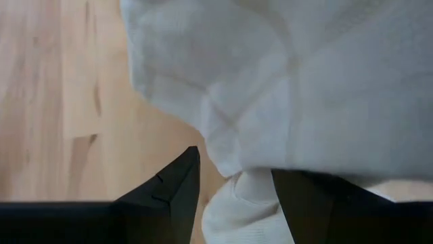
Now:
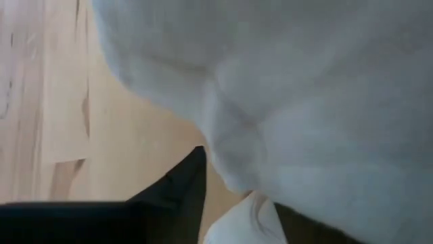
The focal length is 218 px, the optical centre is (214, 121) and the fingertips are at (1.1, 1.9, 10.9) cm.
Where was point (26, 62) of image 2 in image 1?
[47, 58]
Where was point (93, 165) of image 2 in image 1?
[104, 141]
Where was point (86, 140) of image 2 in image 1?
[98, 118]
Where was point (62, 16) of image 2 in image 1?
[75, 21]
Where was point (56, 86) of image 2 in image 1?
[72, 77]
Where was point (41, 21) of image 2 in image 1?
[58, 25]
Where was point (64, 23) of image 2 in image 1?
[77, 26]
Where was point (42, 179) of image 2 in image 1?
[64, 154]
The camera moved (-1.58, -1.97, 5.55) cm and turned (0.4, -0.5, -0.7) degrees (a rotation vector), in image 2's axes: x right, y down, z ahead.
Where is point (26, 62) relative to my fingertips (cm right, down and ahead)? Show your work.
In image 1: (47, 58)
Lens distortion: small
Without the rotation = (47, 58) rotated by (-0.4, 0.5, 0.7) degrees = (51, 58)
Shift in x = 51 − 26 = 25 px
Pixels from centre = 51 − 214 = -163 px
Depth = (focal length × move right − pixels from centre × move ahead) / shift = (218 × (-1.58) − (-163) × 5.55) / 25 = (-344.44 − (-904.65)) / 25 = 560.21 / 25 = 22.4 cm
Right of the camera ≈ -19.6 cm
Down from the camera ≈ -6.2 cm
From the fingertips = (right, down, depth) − fingertips = (-19.6, -6.2, 22.4) − (1.1, 1.9, 10.9) = (-20.7, -8.1, 11.5) cm
Between the fingers? no
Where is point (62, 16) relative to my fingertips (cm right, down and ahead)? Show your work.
In image 1: (75, 21)
Lens distortion: small
Without the rotation = (75, 21) rotated by (-0.4, 0.5, 0.7) degrees = (79, 22)
Shift in x = 79 − 62 = 17 px
Pixels from centre = 79 − 214 = -135 px
Depth = (focal length × move right − pixels from centre × move ahead) / shift = (218 × (-1.58) − (-135) × 5.55) / 17 = (-344.44 − (-749.25)) / 17 = 404.81 / 17 = 23.8 cm
Right of the camera ≈ -16.8 cm
Down from the camera ≈ -11.6 cm
From the fingertips = (right, down, depth) − fingertips = (-16.8, -11.6, 23.8) − (1.1, 1.9, 10.9) = (-17.9, -13.5, 12.9) cm
Between the fingers? no
